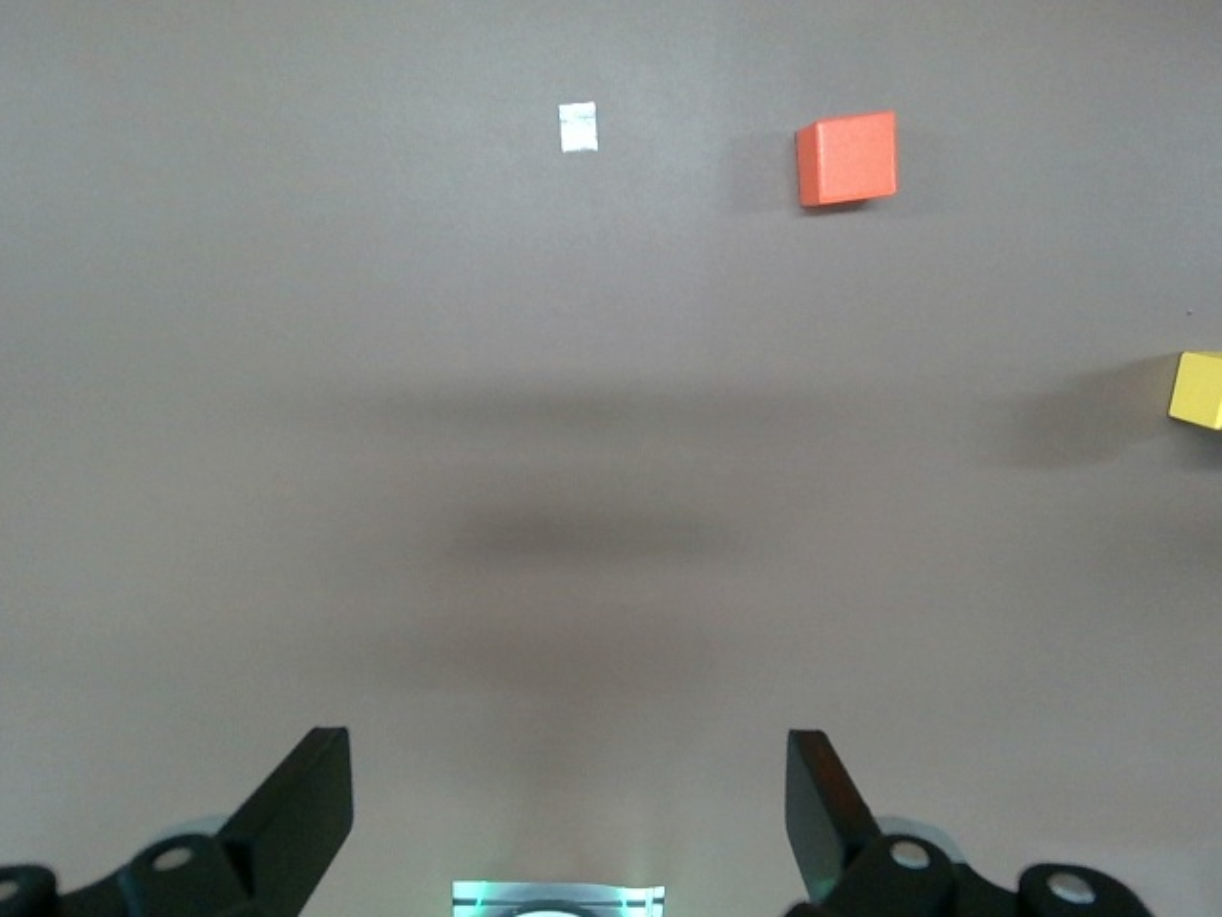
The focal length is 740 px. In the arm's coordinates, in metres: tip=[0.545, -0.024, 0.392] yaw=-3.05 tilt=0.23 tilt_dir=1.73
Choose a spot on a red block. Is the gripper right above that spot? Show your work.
Red block: at (846, 153)
Spot straight below the gripper: (592, 381)
Gap right in the picture ≈ 0.163 m
Gap up in the picture ≈ 0.151 m
Picture right, in the arm's axes = (cos(yaw), sin(yaw)) = (cos(-3.05), sin(-3.05)) = (-0.996, -0.091)
Picture up, in the arm's axes = (-sin(yaw), cos(yaw)) = (0.091, -0.996)
Move = gap right × picture right + gap up × picture up = 0.163 × (-0.996, -0.091) + 0.151 × (0.091, -0.996) = (-0.149, -0.165) m
Target = tip + move = (0.545, -0.024) + (-0.149, -0.165) = (0.396, -0.189) m
Distance to move = √((-0.149)² + (-0.165)²) = 0.222 m
Lined up (within 0.02 m)? 0.222 ≥ 0.02, so no
